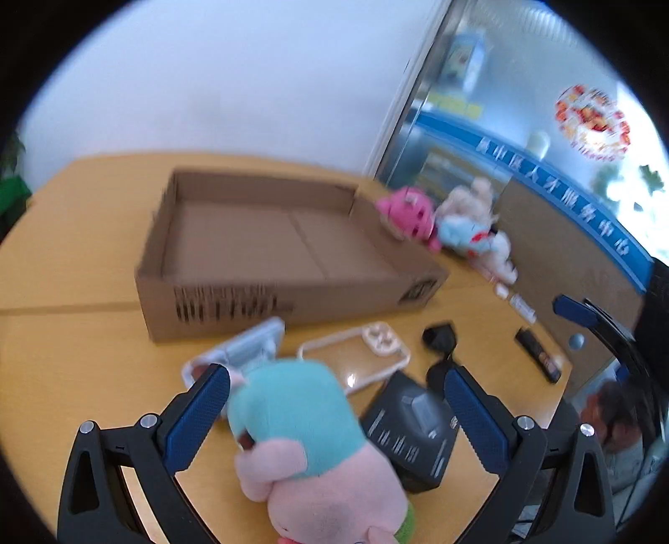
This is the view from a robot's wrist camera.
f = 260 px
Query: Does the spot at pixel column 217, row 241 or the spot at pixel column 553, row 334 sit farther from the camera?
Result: the spot at pixel column 553, row 334
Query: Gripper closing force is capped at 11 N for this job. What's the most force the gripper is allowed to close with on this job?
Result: The gripper's closing force is capped at 11 N.
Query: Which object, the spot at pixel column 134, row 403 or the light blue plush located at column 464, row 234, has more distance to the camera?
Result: the light blue plush located at column 464, row 234
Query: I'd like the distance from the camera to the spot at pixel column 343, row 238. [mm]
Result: 553 millimeters
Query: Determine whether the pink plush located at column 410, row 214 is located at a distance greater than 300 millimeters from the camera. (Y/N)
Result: Y
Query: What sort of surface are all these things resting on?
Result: They are resting on a light wood-coloured tabletop.
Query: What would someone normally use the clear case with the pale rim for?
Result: Protecting a phone
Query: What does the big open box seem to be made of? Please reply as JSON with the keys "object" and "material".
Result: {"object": "open box", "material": "cardboard"}
